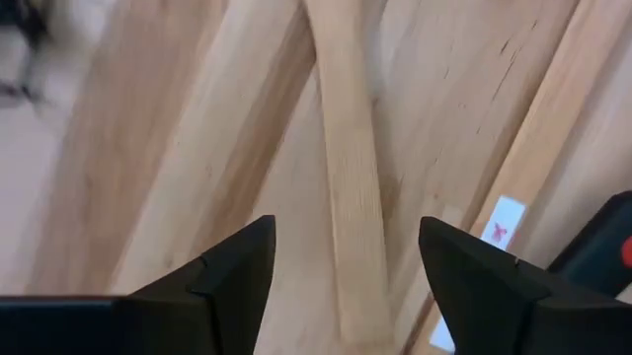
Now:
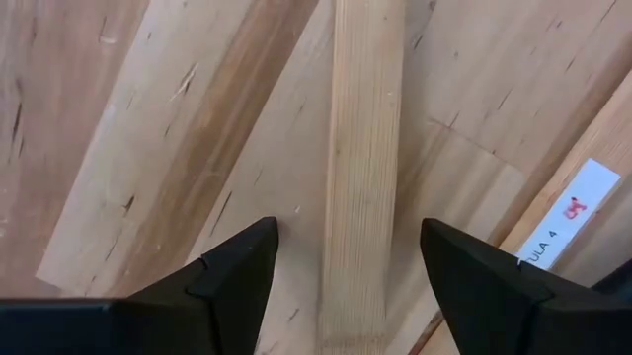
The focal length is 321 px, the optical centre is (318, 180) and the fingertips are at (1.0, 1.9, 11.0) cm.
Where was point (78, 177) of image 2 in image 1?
[131, 246]
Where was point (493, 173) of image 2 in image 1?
[438, 211]
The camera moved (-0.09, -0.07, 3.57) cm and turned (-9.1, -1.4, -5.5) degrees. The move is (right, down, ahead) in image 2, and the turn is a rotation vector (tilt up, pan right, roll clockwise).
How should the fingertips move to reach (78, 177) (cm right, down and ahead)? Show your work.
Match in image 1: (131, 246)
Lens distortion: small
With the camera's turn undone = (131, 246) rotated by (9.1, 1.4, 5.5) degrees = (141, 176)
Disparity in x = 141 − 78 = 63 px
Pixels from centre = 141 − 318 = -177 px
Depth = (focal length × move right − pixels from centre × move ahead) ÷ disparity = (321 × (-0.09) − (-177) × 3.57) ÷ 63 = (-28.89 − (-631.89)) ÷ 63 = 603 ÷ 63 = 9.6 cm
Right of the camera = (x − centre x) × depth ÷ focal length = (78 − 318) × 9.6 ÷ 321 = -7.2 cm
Down from the camera = (y − centre y) × depth ÷ focal length = (177 − 180) × 9.6 ÷ 321 = -0.1 cm
From the fingertips = (right, down, depth) − fingertips = (-7.2, -0.1, 9.6) − (1.0, 1.9, 11.0) = (-8.2, -2.0, -1.4) cm
Would closing now pinch that exact spot? no
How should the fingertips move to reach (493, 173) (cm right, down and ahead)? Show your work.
Match in image 1: (438, 211)
Lens distortion: small
With the camera's turn undone = (438, 211) rotated by (9.1, 1.4, 5.5) degrees = (445, 172)
Disparity in x = 445 − 493 = -48 px
Pixels from centre = 445 − 318 = 127 px
Depth = (focal length × move right − pixels from centre × move ahead) ÷ disparity = (321 × (-0.09) − 127 × 3.57) ÷ (-48) = (-28.89 − 453.39) ÷ (-48) = -482.28 ÷ (-48) = 10.0 cm
Right of the camera = (x − centre x) × depth ÷ focal length = (493 − 318) × 10.0 ÷ 321 = 5.5 cm
Down from the camera = (y − centre y) × depth ÷ focal length = (173 − 180) × 10.0 ÷ 321 = -0.2 cm
From the fingertips = (right, down, depth) − fingertips = (5.5, -0.2, 10.0) − (1.0, 1.9, 11.0) = (4.5, -2.1, -1.0) cm
Would closing now pinch that exact spot? no
